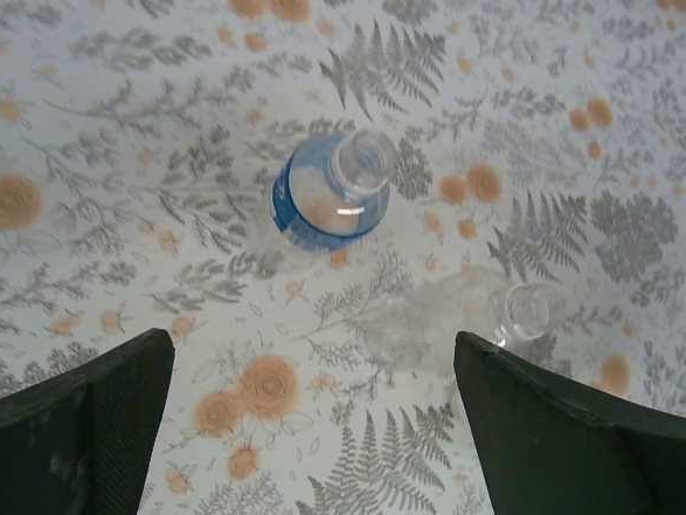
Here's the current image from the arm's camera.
Which side, left or right, should the arm veer to deliberately nudge the colourless bottle at (522, 309)? right
If the colourless bottle at (522, 309) were moved slightly leftward in the frame, would it get farther from the blue-labelled bottle at (332, 194) in the image? no
